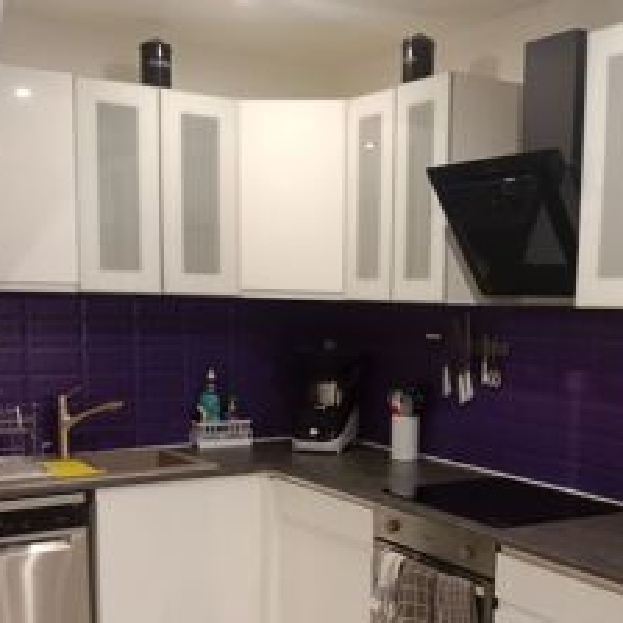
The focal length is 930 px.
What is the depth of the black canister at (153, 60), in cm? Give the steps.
Opposite edges: (155, 38), (155, 87)
Physical size ≈ 18.0 cm
Size in the image = 87 - 38 = 49 px
Depth = focal length · physical size / size in the image = 930 · 18.0 / 49 = 341.6 cm
